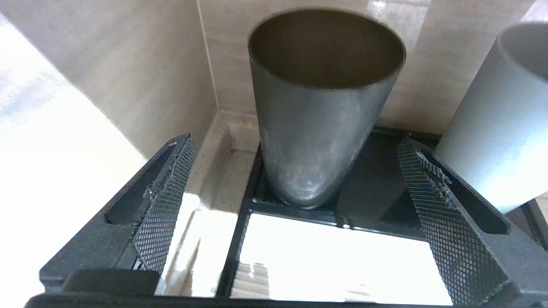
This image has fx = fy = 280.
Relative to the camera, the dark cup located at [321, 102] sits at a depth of 11cm.
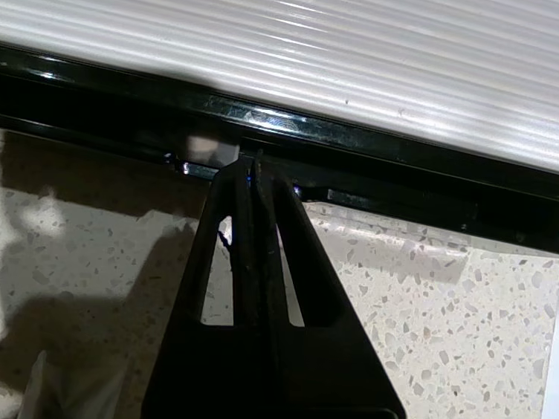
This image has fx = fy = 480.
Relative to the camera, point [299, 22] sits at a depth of 13cm.
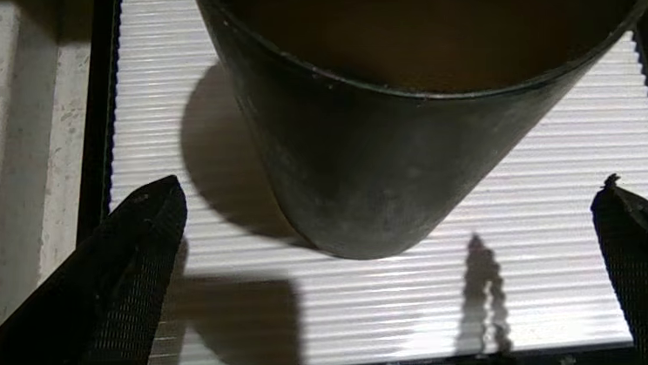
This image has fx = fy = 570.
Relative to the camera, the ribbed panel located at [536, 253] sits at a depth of 18cm.
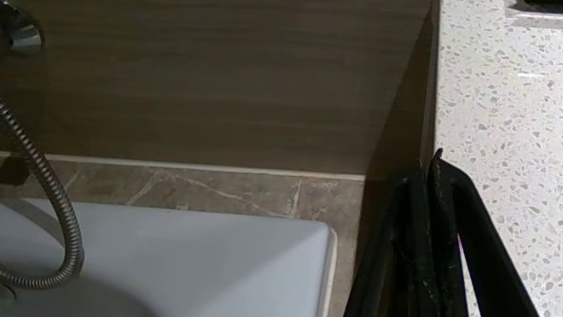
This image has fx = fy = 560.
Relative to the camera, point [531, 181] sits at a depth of 29cm.
